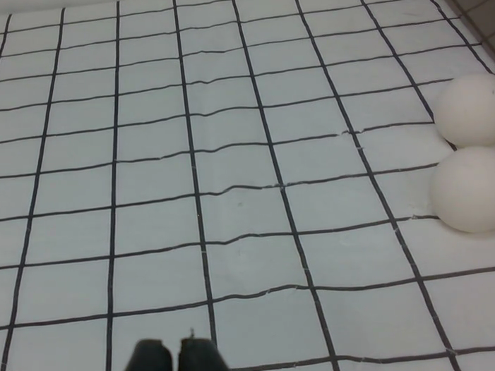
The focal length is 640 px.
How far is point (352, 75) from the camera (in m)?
0.393
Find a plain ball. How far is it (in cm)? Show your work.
Pixel: (476, 185)
Edge pixels: (476, 147), (476, 232)
Size in pixels = 232 - 147 = 85 px
Real size ≈ 3.8 cm
Depth = focal length · real size / size in pixels = 640 · 3.8 / 85 = 28.6 cm
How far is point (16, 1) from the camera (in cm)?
51.4
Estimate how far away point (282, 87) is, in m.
0.395
